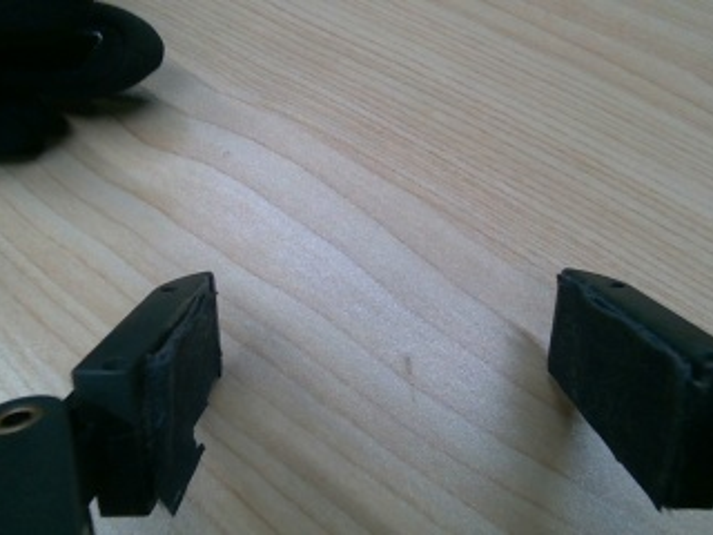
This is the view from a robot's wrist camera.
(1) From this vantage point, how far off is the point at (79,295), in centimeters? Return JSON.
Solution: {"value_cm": 11.1}
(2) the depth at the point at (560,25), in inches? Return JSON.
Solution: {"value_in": 6.5}
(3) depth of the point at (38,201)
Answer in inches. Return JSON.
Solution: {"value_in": 4.9}
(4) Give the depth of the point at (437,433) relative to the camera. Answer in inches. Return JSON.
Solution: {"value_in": 3.9}
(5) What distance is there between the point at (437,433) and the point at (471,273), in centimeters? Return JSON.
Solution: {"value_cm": 3.9}
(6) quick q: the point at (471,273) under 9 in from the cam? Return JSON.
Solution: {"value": true}
